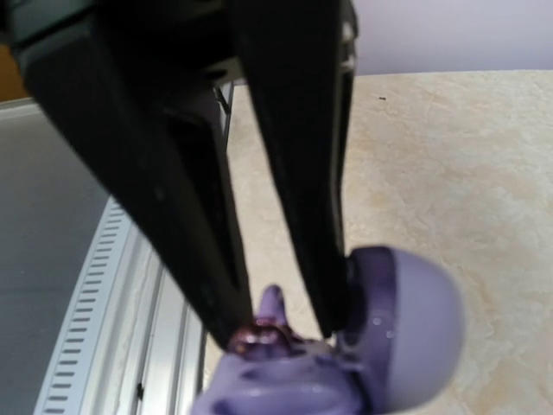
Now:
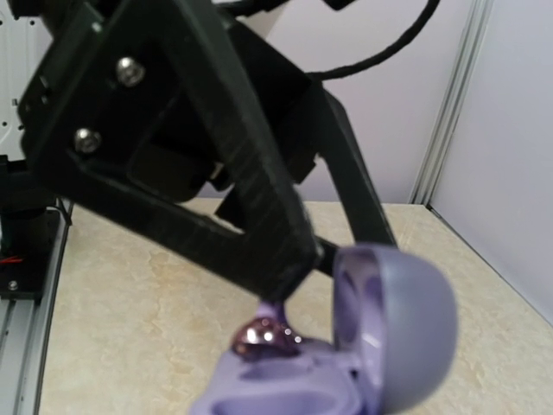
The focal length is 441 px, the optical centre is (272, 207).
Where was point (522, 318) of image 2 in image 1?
out of view
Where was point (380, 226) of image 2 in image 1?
moved
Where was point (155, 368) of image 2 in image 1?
hidden
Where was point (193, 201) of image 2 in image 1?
[358, 80]
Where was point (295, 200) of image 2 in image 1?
moved
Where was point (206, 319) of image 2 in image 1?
[386, 194]
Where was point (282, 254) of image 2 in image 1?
moved
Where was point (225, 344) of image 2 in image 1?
[410, 220]
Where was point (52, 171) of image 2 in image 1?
moved
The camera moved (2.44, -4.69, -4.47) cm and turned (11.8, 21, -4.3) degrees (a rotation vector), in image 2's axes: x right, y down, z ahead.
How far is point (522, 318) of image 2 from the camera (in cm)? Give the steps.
In image 1: out of view, so can't triangulate
Depth by eye ≈ 62.4 cm
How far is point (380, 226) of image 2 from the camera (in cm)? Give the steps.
In image 1: it moved, so can't triangulate
Depth by eye ≈ 13.9 cm
